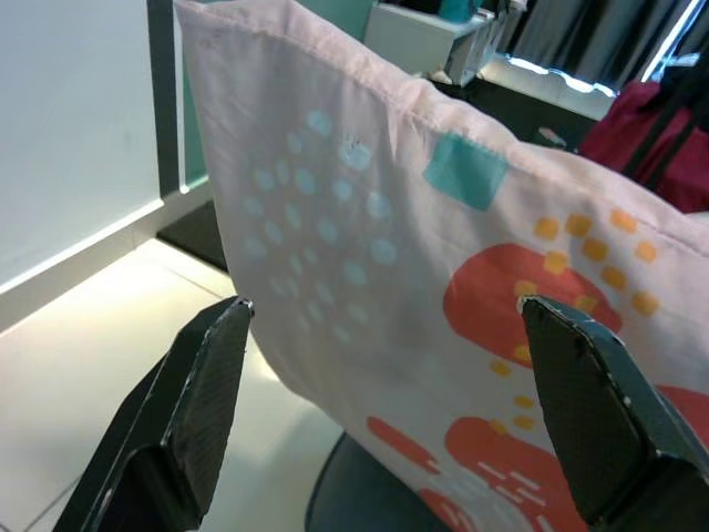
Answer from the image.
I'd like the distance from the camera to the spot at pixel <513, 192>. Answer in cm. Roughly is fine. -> Approximately 20 cm.
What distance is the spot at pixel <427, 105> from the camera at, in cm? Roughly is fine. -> Approximately 22 cm.
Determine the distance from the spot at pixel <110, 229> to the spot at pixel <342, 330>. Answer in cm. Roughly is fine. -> Approximately 99 cm.
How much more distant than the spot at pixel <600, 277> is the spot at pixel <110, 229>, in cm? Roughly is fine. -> Approximately 90 cm.
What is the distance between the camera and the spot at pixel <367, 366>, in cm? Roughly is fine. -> Approximately 31 cm.
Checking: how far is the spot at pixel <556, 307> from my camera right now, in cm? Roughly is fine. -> Approximately 10 cm.
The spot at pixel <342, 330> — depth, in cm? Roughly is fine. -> Approximately 31 cm.
